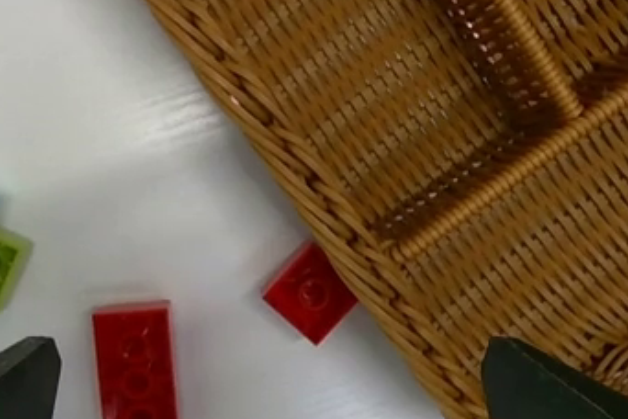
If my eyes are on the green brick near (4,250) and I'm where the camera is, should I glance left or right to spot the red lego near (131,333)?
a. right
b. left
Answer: a
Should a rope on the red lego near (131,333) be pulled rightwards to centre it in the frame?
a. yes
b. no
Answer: a
